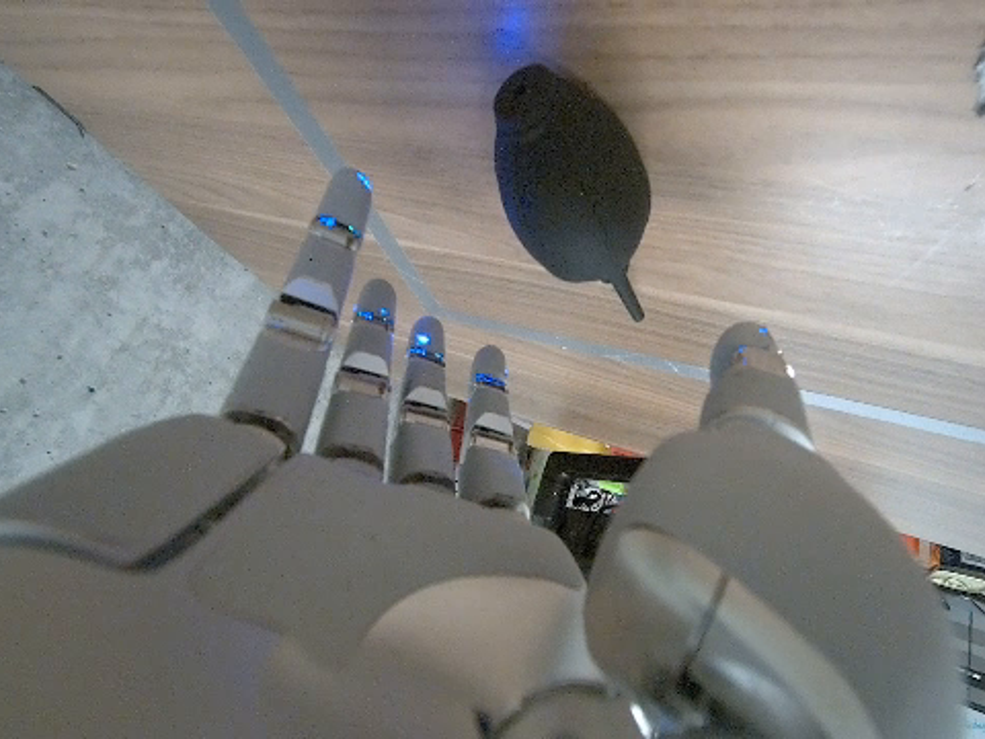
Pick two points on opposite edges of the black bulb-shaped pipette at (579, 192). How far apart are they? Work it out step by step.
Real size ~ 5.5 cm
Edge pixels: (502, 195), (650, 190)
Apparent size = sqrt((650 - 502)**2 + (195 - 190)**2) = 148 px
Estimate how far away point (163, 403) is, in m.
0.41
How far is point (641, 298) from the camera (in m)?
0.27
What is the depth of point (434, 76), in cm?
18.1
